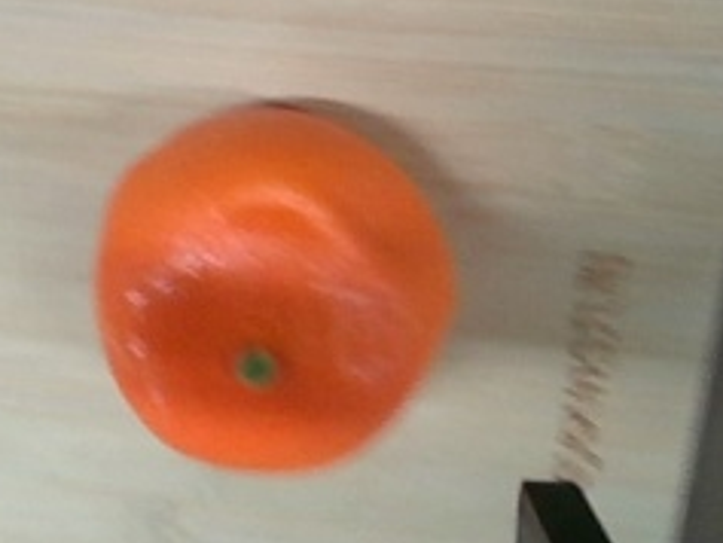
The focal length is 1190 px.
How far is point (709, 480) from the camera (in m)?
0.30
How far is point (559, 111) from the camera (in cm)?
26.0
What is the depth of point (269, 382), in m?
0.23
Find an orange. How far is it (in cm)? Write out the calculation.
Location: (279, 282)
Opposite edges: (138, 415), (392, 161)
Span in pixels = sqrt((392 - 138)^2 + (415 - 161)^2) = 359 px
True span: about 7.3 cm
Depth = focal length * true span / span in pixels = 1190 * 7.3 / 359 = 24.2 cm
